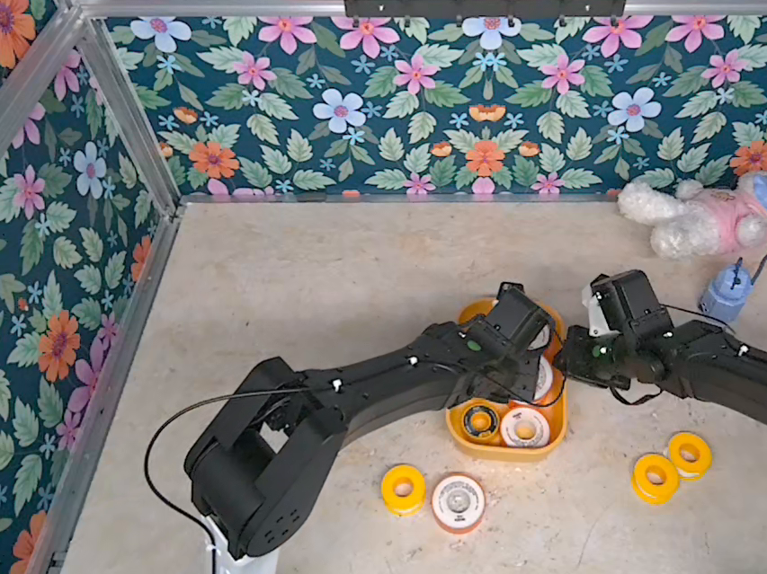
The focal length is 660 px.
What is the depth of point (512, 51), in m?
1.034
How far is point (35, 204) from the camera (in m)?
0.900
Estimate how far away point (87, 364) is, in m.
1.024
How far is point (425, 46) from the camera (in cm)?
102.6
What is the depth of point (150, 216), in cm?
122.2
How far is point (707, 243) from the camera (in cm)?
106.4
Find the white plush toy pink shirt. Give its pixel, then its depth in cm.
(687, 220), 105.5 cm
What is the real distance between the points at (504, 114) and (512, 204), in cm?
18.1
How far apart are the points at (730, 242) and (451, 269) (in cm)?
46.0
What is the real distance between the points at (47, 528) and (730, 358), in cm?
90.8
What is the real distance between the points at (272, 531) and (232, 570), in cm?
7.8
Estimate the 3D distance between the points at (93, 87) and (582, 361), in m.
0.853
